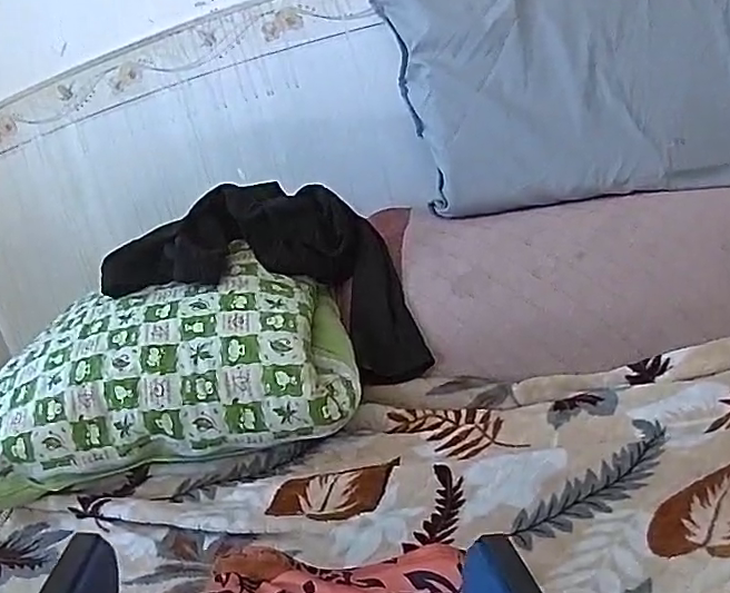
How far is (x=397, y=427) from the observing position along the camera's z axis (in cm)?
80.9

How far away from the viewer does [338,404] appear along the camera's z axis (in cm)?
75.9

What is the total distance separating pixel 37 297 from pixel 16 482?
664 millimetres

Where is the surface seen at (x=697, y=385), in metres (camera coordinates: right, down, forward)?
(0.386, 0.094, 0.719)

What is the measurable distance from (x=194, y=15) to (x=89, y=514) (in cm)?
80.5

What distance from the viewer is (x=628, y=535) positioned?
1.793 ft

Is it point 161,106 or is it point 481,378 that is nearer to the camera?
point 481,378

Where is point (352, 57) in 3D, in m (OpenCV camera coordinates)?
(-0.014, -0.378, 1.034)

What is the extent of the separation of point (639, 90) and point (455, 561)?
0.670m

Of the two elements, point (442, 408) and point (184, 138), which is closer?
point (442, 408)

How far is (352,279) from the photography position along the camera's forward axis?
2.945 feet

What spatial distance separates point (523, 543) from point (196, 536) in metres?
0.335

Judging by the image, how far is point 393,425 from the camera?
0.812 m

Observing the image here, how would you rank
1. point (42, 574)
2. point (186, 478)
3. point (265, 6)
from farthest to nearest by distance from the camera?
point (265, 6) → point (186, 478) → point (42, 574)

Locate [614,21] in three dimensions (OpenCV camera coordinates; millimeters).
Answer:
(351, -382, 849)

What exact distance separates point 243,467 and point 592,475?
40.0 centimetres

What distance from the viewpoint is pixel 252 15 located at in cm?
103.9

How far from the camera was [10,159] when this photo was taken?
119.8 cm

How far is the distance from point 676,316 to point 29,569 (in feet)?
2.678

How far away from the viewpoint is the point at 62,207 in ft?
3.990

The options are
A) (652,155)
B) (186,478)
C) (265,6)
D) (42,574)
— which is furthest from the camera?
(265,6)

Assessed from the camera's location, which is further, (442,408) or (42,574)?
(442,408)

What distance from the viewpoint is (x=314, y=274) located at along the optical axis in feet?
2.961
